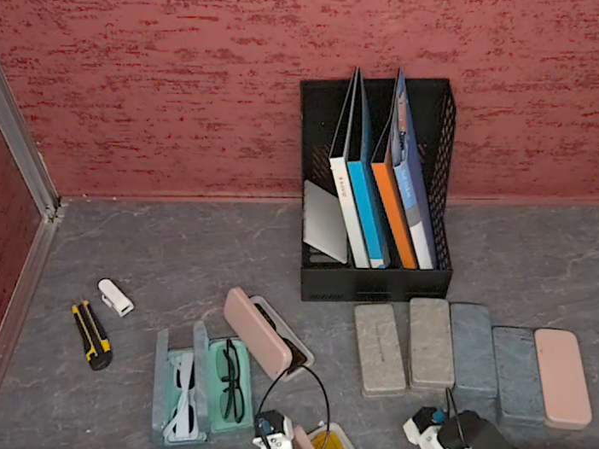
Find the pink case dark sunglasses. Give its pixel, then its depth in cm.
(283, 357), 92.6 cm
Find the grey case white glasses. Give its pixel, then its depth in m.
(180, 376), 0.961 m
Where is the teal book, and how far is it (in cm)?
(372, 224), 94.9 cm
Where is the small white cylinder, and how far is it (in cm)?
(113, 296), 105.3 cm
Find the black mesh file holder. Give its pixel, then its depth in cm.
(327, 276), 102.9 cm
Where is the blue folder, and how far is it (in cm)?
(421, 224), 94.7 cm
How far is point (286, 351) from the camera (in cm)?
93.2
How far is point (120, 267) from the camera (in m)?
1.128
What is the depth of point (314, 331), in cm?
104.4
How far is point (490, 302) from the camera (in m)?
1.086
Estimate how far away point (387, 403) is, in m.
0.956
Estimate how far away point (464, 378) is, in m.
0.957
